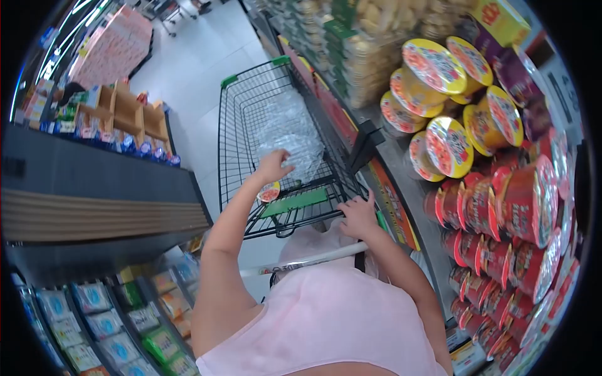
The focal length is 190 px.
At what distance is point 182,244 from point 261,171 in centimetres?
142.6

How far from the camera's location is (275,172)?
0.487m

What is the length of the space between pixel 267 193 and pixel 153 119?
1.865 meters

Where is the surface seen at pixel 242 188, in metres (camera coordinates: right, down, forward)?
(-0.124, 0.001, 0.435)

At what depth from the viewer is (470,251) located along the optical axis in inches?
12.13

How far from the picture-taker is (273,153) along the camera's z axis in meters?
0.507

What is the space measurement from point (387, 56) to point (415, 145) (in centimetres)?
22.9

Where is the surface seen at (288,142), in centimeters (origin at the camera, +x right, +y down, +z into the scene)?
(-4.4, -24.6, 102.5)

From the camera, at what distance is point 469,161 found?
291 millimetres

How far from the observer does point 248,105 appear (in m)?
1.020

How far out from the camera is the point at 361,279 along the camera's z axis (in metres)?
0.302

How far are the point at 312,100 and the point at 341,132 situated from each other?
24.4cm

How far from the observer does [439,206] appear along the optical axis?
1.267 ft

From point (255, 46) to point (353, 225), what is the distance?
2134 mm

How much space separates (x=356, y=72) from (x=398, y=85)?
3.90 inches

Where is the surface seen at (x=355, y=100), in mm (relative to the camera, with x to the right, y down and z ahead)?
(173, -259, 508)

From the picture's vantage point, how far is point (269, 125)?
3.376 feet

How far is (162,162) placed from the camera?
1367mm
